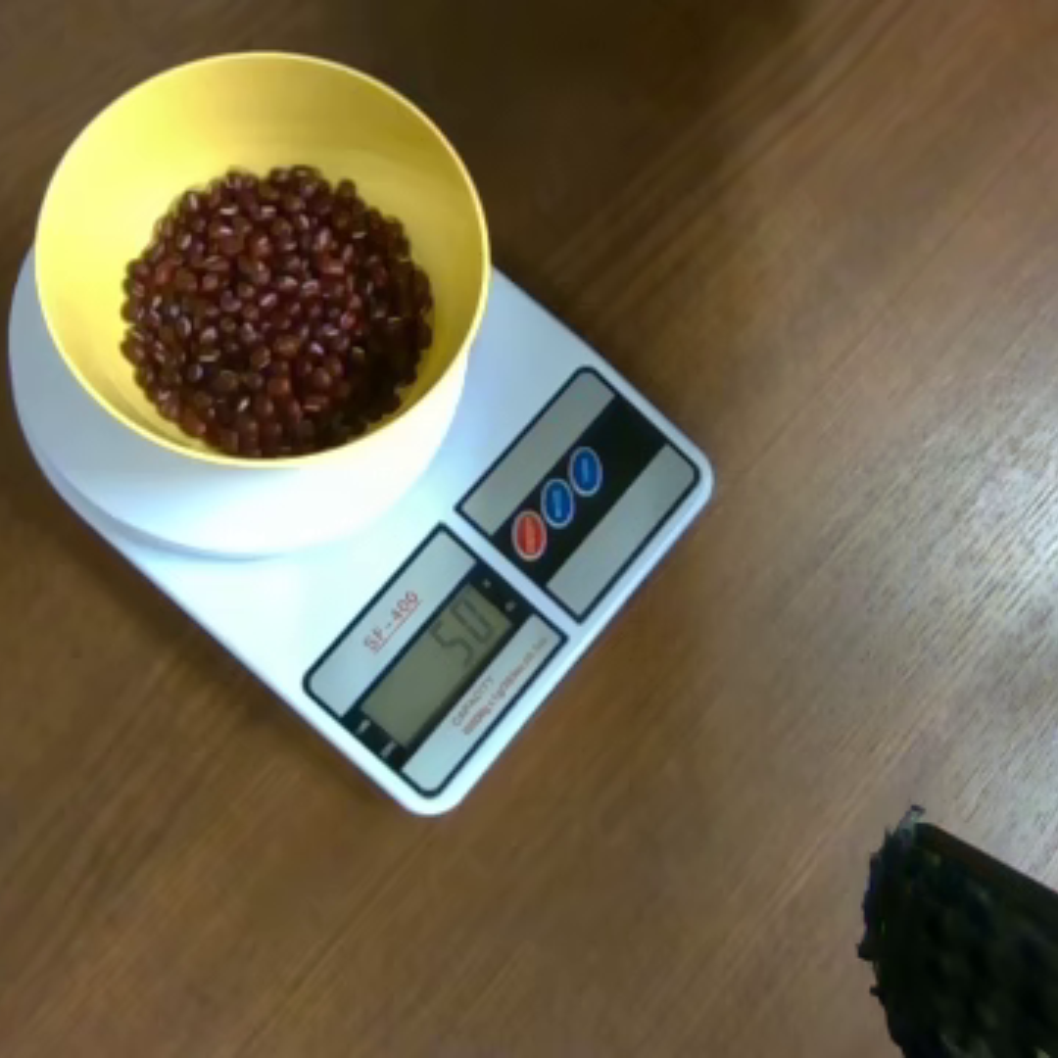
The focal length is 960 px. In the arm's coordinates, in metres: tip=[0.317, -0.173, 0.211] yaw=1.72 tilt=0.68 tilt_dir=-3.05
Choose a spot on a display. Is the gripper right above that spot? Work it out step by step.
Display: pixel (471, 627)
Going straight down, the gripper lands at: (409, 786)
Error right in the image ~ 0.019 m
Error up in the image ~ 0.050 m
Image right, in the arm's axes = (cos(yaw), sin(yaw)) = (cos(1.72), sin(1.72)) = (-0.149, 0.989)
Image up, in the arm's axes = (-sin(yaw), cos(yaw)) = (-0.989, -0.149)
Move = error right * image right + error up * image up = 0.019 * (-0.149, 0.989) + 0.050 * (-0.989, -0.149) = (-0.052, 0.011) m
Target = tip + move = (0.317, -0.173) + (-0.052, 0.011) = (0.265, -0.162) m
Distance to move = sqrt((-0.052)**2 + 0.011**2) = 0.053 m
Lined up (within 0.02 m)? 0.053 >= 0.02, so no
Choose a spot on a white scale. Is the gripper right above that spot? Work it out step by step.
White scale: pixel (412, 598)
Going straight down, the gripper lands at: (409, 786)
Error right in the image ~ 0.001 m
Error up in the image ~ 0.059 m
Image right, in the arm's axes = (cos(yaw), sin(yaw)) = (cos(1.72), sin(1.72)) = (-0.149, 0.989)
Image up, in the arm's axes = (-sin(yaw), cos(yaw)) = (-0.989, -0.149)
Move = error right * image right + error up * image up = 0.001 * (-0.149, 0.989) + 0.059 * (-0.989, -0.149) = (-0.058, -0.008) m
Target = tip + move = (0.317, -0.173) + (-0.058, -0.008) = (0.259, -0.181) m
Distance to move = sqrt((-0.058)**2 + (-0.008)**2) = 0.059 m
Lined up (within 0.02 m)? 0.059 >= 0.02, so no
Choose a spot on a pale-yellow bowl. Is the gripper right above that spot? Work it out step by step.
Pale-yellow bowl: pixel (254, 113)
Going straight down, the gripper lands at: (409, 786)
Error right in the image ~ -0.049 m
Error up in the image ~ 0.194 m
Image right, in the arm's axes = (cos(yaw), sin(yaw)) = (cos(1.72), sin(1.72)) = (-0.149, 0.989)
Image up, in the arm's axes = (-sin(yaw), cos(yaw)) = (-0.989, -0.149)
Move = error right * image right + error up * image up = -0.049 * (-0.149, 0.989) + 0.194 * (-0.989, -0.149) = (-0.185, -0.077) m
Target = tip + move = (0.317, -0.173) + (-0.185, -0.077) = (0.132, -0.250) m
Distance to move = sqrt((-0.185)**2 + (-0.077)**2) = 0.200 m
Lined up (within 0.02 m)? 0.200 >= 0.02, so no
